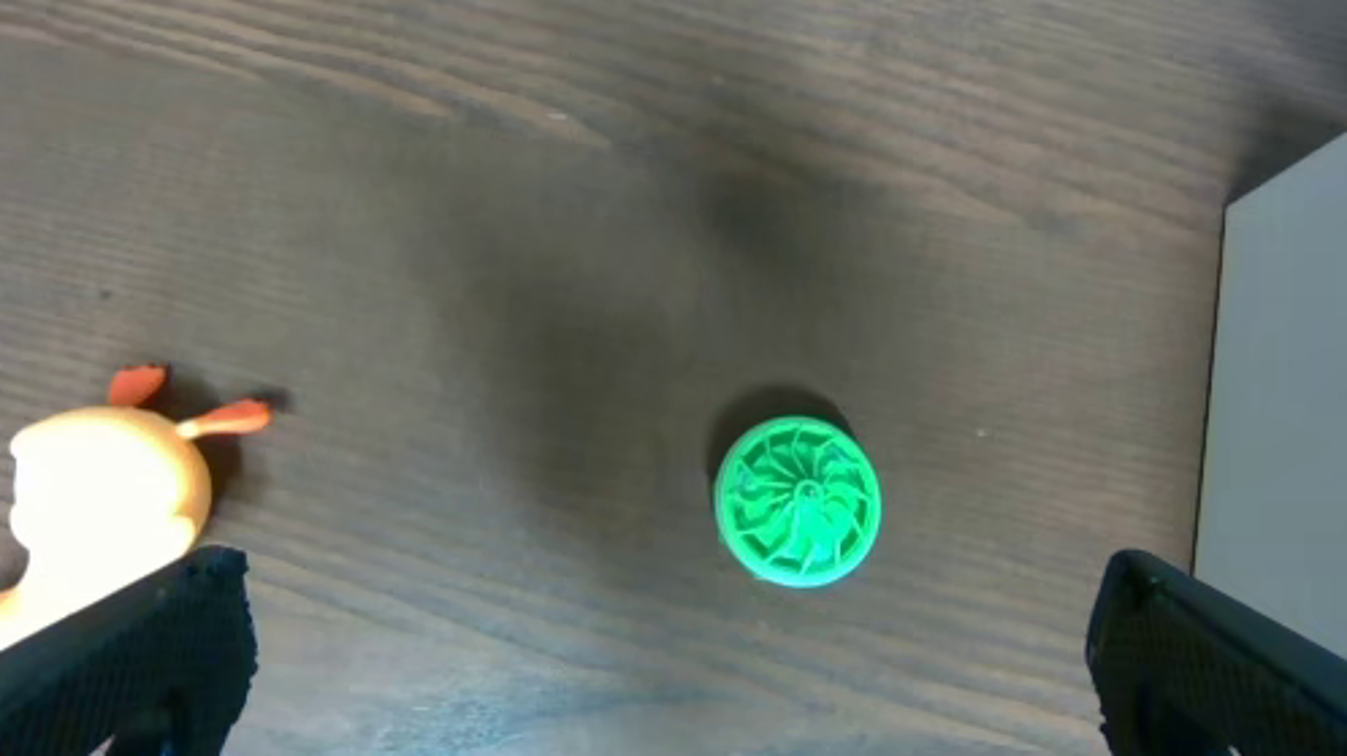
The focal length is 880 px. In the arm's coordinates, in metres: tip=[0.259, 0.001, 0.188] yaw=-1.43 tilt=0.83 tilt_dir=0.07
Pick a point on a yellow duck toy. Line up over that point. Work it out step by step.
Yellow duck toy: at (107, 456)
Going straight down, the gripper lands at: (606, 615)
Gap right in the image ≈ -0.147 m
Gap up in the image ≈ 0.041 m
Image right, in the arm's axes = (cos(yaw), sin(yaw)) = (cos(-1.43), sin(-1.43)) = (0.140, -0.990)
Image up, in the arm's axes = (-sin(yaw), cos(yaw)) = (0.990, 0.140)
Move = gap right · image right + gap up · image up = -0.147 · (0.140, -0.990) + 0.041 · (0.990, 0.140) = (0.020, 0.151) m
Goal = tip + move = (0.259, 0.001) + (0.020, 0.151) = (0.279, 0.152) m
Length of the move = √(0.020² + 0.151²) = 0.152 m
Lined up before the move (within 0.02 m)? 0.152 ≥ 0.02, so no
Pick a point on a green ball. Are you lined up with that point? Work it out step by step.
Green ball: at (795, 489)
Going straight down, the gripper lands at: (606, 615)
Gap right in the image ≈ 0.056 m
Gap up in the image ≈ 0.038 m
Image right, in the arm's axes = (cos(yaw), sin(yaw)) = (cos(-1.43), sin(-1.43)) = (0.140, -0.990)
Image up, in the arm's axes = (-sin(yaw), cos(yaw)) = (0.990, 0.140)
Move = gap right · image right + gap up · image up = 0.056 · (0.140, -0.990) + 0.038 · (0.990, 0.140) = (0.045, -0.050) m
Goal = tip + move = (0.259, 0.001) + (0.045, -0.050) = (0.304, -0.049) m
Length of the move = √(0.045² + (-0.050)²) = 0.067 m
Lined up (within 0.02 m)? 0.067 ≥ 0.02, so no
